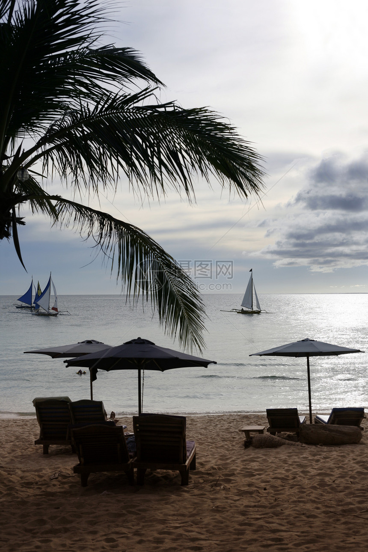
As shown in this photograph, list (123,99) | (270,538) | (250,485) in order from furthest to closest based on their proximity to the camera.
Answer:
1. (250,485)
2. (123,99)
3. (270,538)

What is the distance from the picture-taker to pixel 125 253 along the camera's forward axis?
4934 millimetres

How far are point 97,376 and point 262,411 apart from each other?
14.2m

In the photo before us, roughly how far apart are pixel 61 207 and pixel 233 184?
3037 millimetres

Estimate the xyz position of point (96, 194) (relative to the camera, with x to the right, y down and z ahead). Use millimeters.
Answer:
(-1047, -986, 5059)

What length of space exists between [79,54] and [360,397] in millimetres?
20562

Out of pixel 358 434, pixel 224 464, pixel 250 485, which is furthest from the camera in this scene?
pixel 358 434

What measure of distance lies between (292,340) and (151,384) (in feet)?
114

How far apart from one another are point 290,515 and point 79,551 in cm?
221

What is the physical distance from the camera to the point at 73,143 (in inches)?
195

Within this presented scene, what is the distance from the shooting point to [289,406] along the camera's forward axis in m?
18.1

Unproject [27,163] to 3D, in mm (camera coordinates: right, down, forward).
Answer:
(-1890, -1359, 5070)

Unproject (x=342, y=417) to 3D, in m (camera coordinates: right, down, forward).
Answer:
(3.53, 3.16, 9.39)

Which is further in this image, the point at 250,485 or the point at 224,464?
the point at 224,464

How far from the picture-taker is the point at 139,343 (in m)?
6.57

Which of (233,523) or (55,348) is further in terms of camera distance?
(55,348)

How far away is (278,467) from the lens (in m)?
6.65

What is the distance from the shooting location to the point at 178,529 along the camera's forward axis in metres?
4.14

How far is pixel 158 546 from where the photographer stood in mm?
3785

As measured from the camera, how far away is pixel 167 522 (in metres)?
4.35

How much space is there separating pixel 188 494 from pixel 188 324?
2.22 metres

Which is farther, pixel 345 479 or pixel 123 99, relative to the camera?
pixel 345 479

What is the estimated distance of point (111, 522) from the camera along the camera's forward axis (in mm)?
4367
